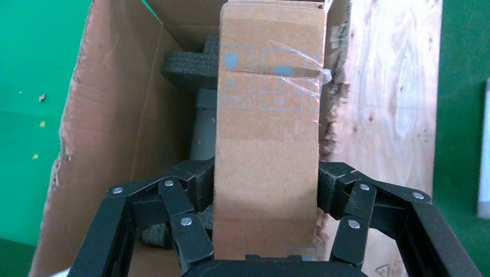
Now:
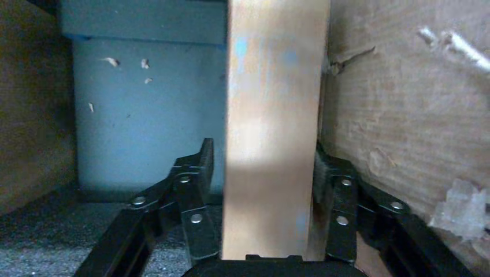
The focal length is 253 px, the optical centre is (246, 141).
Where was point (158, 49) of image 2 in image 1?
hidden
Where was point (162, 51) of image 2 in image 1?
hidden
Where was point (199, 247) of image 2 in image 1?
on the gripper
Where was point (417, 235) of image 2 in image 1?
on the gripper
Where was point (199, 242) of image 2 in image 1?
on the gripper
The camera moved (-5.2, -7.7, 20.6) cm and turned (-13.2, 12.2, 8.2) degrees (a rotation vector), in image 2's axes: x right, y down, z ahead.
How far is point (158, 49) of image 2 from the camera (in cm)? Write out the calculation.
In image 1: hidden, so can't triangulate
Estimated depth ≈ 26.0 cm
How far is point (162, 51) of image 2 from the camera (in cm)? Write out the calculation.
In image 1: hidden, so can't triangulate
Estimated depth ≈ 26.1 cm
